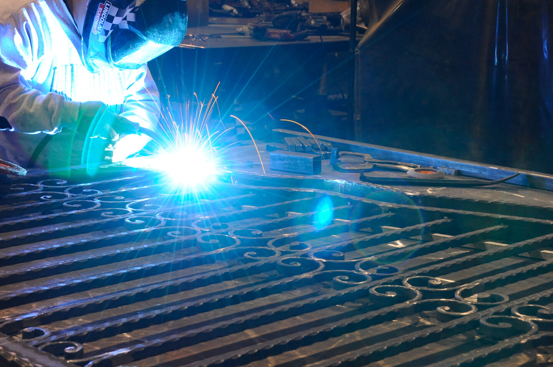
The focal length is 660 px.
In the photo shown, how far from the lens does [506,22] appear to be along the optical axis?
17.8 feet

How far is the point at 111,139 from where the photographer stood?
2.99 m

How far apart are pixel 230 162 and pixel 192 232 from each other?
1101 mm

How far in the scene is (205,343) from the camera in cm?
137

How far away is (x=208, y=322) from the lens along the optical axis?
1.47m

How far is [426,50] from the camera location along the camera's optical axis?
19.0 feet

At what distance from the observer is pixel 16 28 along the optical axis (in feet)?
10.1

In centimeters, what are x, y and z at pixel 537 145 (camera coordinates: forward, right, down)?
(537, 209, -31)

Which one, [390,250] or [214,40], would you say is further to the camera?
[214,40]

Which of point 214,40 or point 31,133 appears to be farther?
point 214,40

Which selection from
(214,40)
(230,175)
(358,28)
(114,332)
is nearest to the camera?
(114,332)

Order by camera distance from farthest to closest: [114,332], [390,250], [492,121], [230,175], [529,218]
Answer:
[492,121]
[230,175]
[529,218]
[390,250]
[114,332]

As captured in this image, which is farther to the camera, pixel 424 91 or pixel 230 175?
pixel 424 91

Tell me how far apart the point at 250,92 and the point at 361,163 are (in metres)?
5.28

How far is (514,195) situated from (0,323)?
77.6 inches

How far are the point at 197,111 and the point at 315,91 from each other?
345cm

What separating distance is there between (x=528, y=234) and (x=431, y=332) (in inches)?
39.0

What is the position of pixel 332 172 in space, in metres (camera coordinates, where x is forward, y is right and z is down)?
(2.92, 0.25, -0.05)

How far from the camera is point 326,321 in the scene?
1.50 meters

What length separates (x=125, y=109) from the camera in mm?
3787

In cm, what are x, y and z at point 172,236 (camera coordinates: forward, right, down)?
(203, -32, 16)

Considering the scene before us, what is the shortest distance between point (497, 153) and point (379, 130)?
108 centimetres

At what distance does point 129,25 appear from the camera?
115 inches
